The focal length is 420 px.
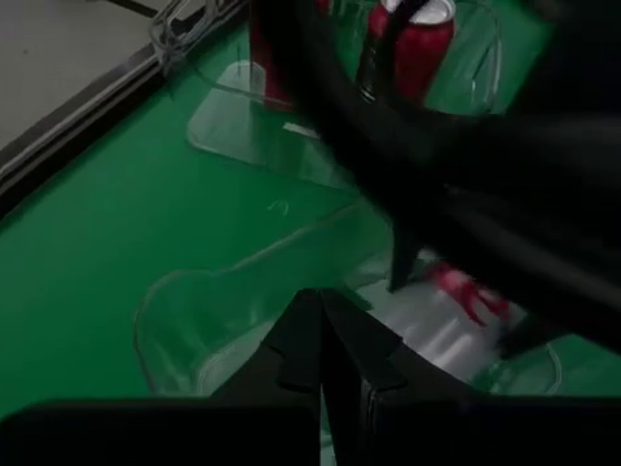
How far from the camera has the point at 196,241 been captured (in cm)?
34.1

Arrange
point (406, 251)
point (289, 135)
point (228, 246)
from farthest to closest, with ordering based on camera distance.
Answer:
point (289, 135), point (228, 246), point (406, 251)

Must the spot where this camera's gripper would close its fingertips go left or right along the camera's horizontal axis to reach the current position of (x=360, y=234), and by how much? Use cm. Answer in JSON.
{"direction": "right", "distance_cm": 4.1}

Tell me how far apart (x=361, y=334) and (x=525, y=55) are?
23.06 inches

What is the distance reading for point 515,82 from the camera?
51.0cm

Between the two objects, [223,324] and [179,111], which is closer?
[223,324]

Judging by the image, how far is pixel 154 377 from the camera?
0.28 metres

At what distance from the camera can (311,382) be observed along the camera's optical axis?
0.203ft

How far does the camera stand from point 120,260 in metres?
0.32

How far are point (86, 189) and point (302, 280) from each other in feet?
0.68

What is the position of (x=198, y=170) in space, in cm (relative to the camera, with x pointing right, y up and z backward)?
(-10.4, 5.8, -38.2)

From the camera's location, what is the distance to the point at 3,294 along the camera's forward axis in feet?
0.96

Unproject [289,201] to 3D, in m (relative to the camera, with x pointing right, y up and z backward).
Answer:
(-0.020, 0.028, -0.374)

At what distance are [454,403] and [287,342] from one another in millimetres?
39

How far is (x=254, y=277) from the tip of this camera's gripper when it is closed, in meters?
0.23

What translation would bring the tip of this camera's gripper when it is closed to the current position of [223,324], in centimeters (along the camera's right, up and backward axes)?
(-6.6, -4.8, -20.0)

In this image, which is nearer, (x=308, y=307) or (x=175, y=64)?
(x=308, y=307)

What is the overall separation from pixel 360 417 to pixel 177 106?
1.371 ft

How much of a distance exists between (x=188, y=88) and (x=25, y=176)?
0.610 ft

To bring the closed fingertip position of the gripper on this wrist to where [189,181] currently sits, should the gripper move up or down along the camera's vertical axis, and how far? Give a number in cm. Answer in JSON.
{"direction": "up", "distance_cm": 6.7}

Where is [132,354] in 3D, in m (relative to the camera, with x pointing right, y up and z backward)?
(-0.125, -0.085, -0.283)

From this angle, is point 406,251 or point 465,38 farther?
point 465,38

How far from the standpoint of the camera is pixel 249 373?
0.210 feet

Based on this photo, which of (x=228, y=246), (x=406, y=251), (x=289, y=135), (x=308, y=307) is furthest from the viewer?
(x=289, y=135)

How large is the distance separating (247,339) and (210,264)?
0.224 ft

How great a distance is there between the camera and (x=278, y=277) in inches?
13.18

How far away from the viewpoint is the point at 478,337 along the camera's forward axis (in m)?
0.27
